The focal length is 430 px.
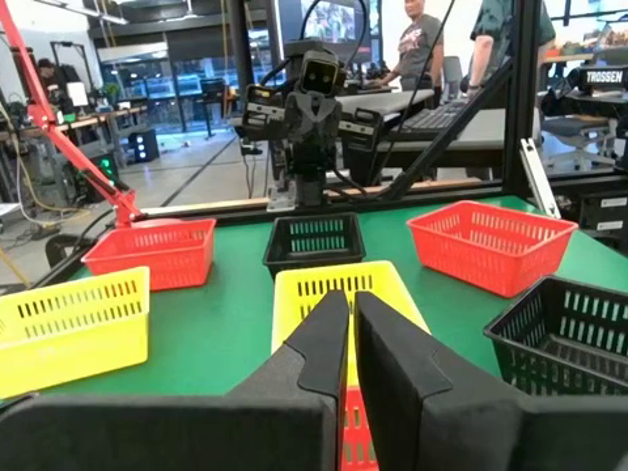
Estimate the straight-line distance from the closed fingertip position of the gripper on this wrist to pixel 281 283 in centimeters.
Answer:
29.9

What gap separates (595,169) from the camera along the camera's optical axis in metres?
0.841

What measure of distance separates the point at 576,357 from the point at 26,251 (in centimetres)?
395.9

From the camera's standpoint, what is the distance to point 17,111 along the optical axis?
434.4cm

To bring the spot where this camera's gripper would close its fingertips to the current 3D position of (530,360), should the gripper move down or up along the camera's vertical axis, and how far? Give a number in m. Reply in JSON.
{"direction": "down", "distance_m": 0.066}

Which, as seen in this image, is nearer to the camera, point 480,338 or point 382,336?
point 382,336

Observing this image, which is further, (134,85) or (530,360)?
(134,85)

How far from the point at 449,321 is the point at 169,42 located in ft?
18.129

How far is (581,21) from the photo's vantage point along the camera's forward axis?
366.2 cm

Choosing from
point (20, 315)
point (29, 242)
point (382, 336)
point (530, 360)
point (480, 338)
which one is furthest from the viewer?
point (29, 242)

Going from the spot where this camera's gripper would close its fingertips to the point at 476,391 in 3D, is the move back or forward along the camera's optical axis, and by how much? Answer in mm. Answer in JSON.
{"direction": "back", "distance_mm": 52}

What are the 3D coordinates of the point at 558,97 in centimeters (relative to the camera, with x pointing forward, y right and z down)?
(94.9, 54.5, -30.8)

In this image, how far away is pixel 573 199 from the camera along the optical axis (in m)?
0.793

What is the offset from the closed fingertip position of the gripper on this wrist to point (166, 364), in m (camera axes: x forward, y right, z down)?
(0.294, -0.151, 0.104)

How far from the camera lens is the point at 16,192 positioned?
4451 mm

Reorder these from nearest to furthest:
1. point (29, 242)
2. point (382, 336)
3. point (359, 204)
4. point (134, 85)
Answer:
point (382, 336) → point (359, 204) → point (29, 242) → point (134, 85)

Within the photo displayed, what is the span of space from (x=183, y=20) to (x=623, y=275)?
5529mm

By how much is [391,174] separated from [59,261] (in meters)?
0.739

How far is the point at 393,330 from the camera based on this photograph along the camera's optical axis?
80 millimetres

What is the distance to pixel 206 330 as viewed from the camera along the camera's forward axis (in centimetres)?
45.2

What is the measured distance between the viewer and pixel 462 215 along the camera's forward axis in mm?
581

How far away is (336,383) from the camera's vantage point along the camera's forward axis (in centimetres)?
6.2

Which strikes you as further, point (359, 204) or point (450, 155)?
point (450, 155)

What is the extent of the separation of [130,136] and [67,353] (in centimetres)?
562.6

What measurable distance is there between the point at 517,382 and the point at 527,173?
47.5 centimetres

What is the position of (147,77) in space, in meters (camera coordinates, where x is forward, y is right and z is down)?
(5.114, -2.023, -1.910)

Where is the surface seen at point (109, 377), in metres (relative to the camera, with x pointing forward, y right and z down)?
(0.391, -0.192, 0.133)
